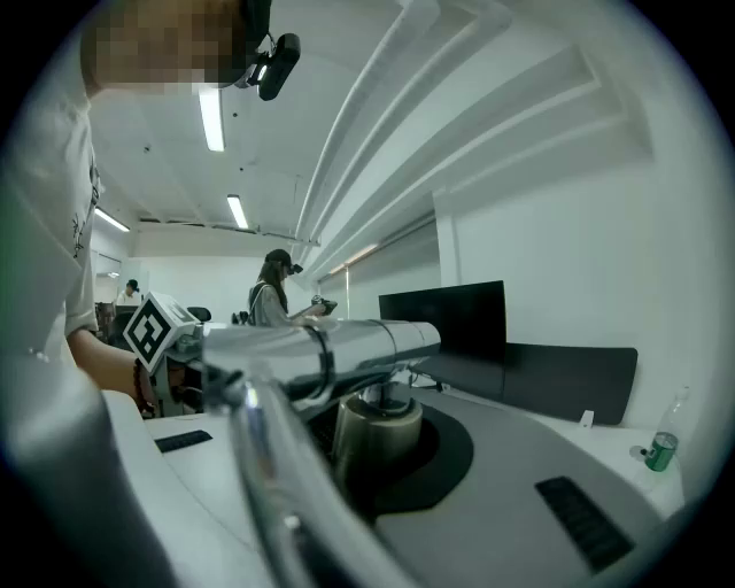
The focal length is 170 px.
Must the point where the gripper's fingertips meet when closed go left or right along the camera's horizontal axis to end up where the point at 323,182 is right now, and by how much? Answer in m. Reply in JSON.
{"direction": "left", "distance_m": 0.305}

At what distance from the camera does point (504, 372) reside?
399mm

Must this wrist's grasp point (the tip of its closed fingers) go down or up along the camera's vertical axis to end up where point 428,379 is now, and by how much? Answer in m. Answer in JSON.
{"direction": "down", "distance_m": 0.382}

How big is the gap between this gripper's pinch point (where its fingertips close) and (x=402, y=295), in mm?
672

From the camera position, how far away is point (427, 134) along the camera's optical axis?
2.356 ft

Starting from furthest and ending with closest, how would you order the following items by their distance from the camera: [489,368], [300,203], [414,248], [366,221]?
[300,203] > [366,221] > [414,248] > [489,368]

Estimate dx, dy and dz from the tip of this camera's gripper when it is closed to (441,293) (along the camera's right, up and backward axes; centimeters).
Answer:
(26.4, 4.8, -48.0)

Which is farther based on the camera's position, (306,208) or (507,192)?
(306,208)

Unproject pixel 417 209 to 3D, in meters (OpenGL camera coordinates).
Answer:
(0.327, 0.555, -1.080)

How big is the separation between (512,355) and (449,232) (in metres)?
0.612

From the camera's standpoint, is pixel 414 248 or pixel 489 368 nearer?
pixel 489 368

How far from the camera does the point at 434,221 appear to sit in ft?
3.624

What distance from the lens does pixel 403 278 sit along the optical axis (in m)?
1.428

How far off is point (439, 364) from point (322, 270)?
2.666m

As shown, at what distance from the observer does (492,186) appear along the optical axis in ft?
1.938

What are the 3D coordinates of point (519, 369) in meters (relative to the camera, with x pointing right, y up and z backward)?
(0.505, -0.259, -0.444)

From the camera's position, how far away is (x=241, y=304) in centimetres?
345.4

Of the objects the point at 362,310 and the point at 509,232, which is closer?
the point at 509,232

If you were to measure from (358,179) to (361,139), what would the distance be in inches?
23.63

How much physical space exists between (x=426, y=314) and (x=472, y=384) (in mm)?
298

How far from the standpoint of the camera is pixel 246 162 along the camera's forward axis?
1.822m

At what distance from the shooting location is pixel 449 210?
2.589 feet

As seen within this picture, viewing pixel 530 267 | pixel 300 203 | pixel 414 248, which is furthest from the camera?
pixel 300 203

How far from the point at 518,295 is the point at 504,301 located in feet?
0.734

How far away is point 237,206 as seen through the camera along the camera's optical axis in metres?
2.171

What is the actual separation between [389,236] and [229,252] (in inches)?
160.76

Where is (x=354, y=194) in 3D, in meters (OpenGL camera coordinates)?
(-0.134, 0.898, -1.471)
